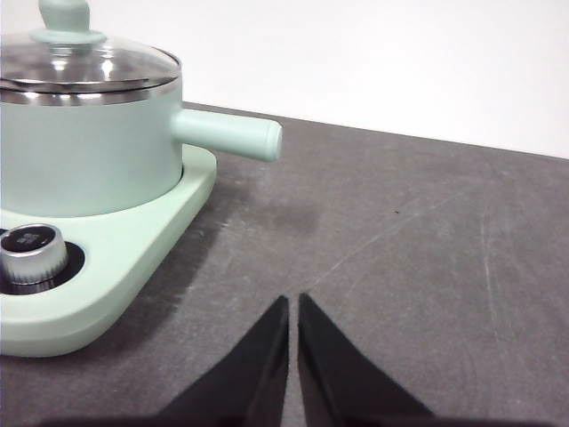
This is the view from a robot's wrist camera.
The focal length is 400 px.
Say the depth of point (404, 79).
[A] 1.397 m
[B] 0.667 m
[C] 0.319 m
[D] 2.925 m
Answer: B
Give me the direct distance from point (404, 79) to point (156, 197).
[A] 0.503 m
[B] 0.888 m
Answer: A
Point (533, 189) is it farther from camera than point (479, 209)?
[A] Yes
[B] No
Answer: A
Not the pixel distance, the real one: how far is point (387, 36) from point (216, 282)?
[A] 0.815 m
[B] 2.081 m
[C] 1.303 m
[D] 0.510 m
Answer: D
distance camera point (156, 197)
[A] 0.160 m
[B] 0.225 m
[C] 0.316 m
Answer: C
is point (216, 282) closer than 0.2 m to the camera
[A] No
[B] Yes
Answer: A
